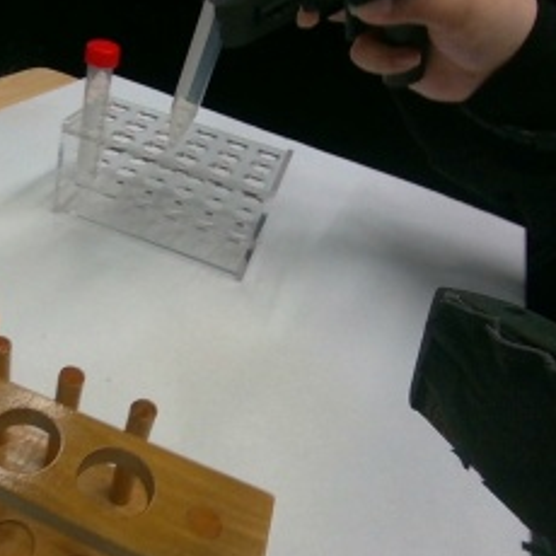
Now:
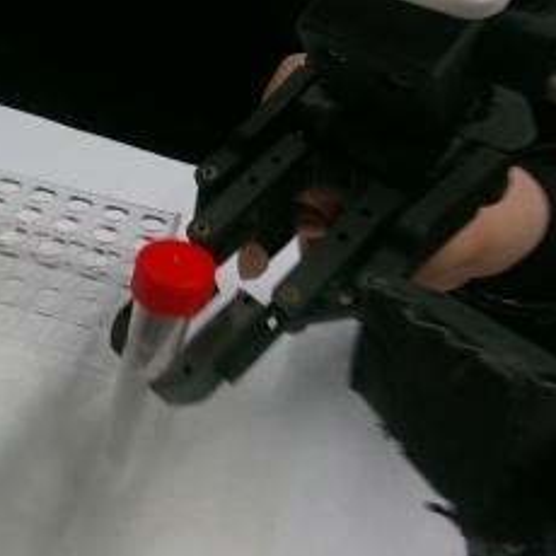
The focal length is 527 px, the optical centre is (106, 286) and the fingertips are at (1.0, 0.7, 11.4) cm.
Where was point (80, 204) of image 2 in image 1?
[206, 137]
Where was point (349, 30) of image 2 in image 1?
out of view
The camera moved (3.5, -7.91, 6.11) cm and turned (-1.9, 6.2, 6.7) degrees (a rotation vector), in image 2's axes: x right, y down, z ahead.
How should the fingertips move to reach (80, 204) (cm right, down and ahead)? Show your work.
Match in image 1: (206, 137)
Lens distortion: small
With the camera's turn undone = (206, 137) rotated by (1.9, -6.2, -6.7) degrees = (130, 113)
Disparity in y = 113 - 204 = -91 px
Pixels from centre = 113 - 286 = -173 px
Depth = (focal length * move down - pixels from centre * move ahead) / disparity = (527 * (-7.91) - (-173) * 6.11) / (-91) = (-4168.57 - (-1057.03)) / (-91) = -3111.54 / (-91) = 34.2 cm
Right of the camera = (x - centre x) * depth / focal length = (80 - 106) * 34.2 / 527 = -1.7 cm
Down from the camera = (y - centre y) * depth / focal length = (204 - 286) * 34.2 / 527 = -5.3 cm
Offset = (right, down, depth) - fingertips = (-1.7, -5.3, 34.2) - (1.0, 0.7, 11.4) = (-2.7, -6.0, 22.8) cm
Between the fingers? no
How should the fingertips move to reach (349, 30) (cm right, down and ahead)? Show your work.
Match in image 1: out of view, so can't triangulate
Depth by eye: about 14.8 cm
Right of the camera = (x - centre x) * depth / focal length = (349 - 106) * 14.8 / 527 = 6.8 cm
Down from the camera = (y - centre y) * depth / focal length = (30 - 286) * 14.8 / 527 = -7.2 cm
Offset = (right, down, depth) - fingertips = (6.8, -7.2, 14.8) - (1.0, 0.7, 11.4) = (5.8, -7.9, 3.4) cm
Between the fingers? no
